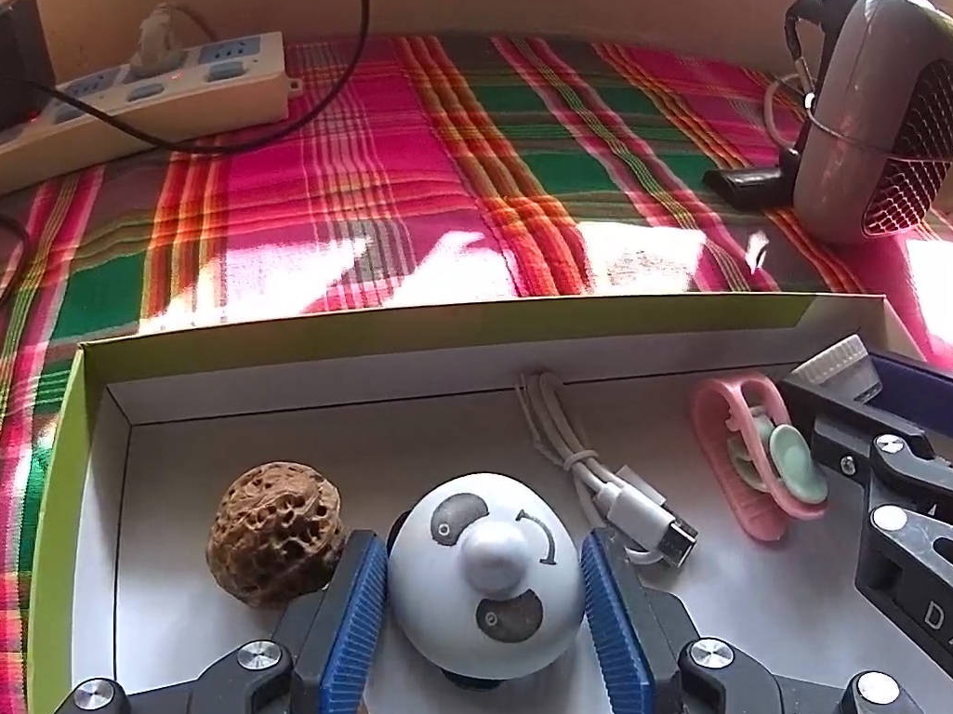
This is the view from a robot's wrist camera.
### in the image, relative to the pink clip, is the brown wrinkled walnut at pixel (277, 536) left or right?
Left

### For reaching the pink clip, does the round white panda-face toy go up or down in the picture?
Up

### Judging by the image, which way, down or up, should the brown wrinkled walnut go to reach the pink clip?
Up

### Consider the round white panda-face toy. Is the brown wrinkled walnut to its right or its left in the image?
Left

